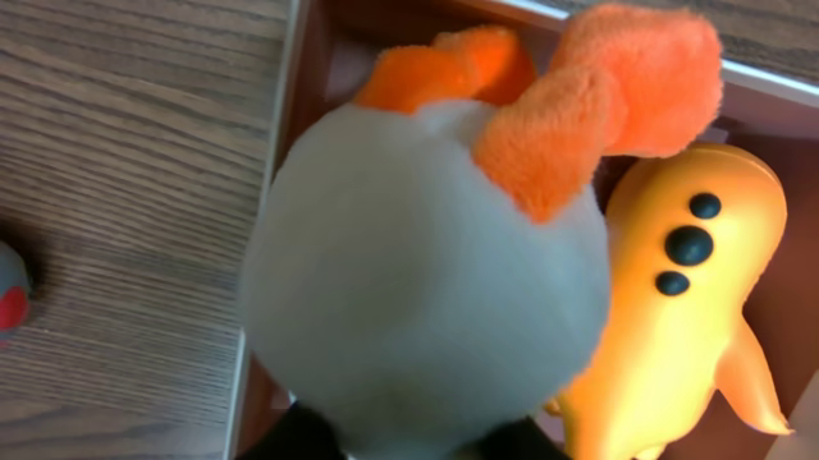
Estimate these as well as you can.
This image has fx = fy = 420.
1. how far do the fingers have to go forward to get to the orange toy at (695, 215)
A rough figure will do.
6 centimeters.
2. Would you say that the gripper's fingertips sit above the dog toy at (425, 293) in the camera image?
No.
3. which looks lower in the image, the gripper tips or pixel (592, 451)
Pixel (592, 451).
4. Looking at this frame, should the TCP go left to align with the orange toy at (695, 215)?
No.
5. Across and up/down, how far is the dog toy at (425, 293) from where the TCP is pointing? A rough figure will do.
0 centimeters to the right, then 3 centimeters up.
